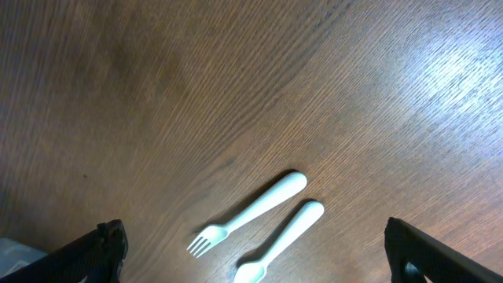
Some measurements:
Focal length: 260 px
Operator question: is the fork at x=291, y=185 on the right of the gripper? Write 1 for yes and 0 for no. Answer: 1
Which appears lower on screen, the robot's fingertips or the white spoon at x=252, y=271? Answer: the white spoon at x=252, y=271
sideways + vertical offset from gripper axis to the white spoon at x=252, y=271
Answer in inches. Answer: 0.1 inches to the right, 7.9 inches down
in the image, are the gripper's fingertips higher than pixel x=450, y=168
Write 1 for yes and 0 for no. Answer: 0
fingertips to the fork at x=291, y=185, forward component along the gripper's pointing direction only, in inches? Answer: approximately 5.3 inches
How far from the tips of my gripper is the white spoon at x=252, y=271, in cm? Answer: approximately 24.6 centimeters
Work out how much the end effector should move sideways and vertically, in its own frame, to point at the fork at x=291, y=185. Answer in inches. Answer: 1.6 inches to the right, 2.8 inches down
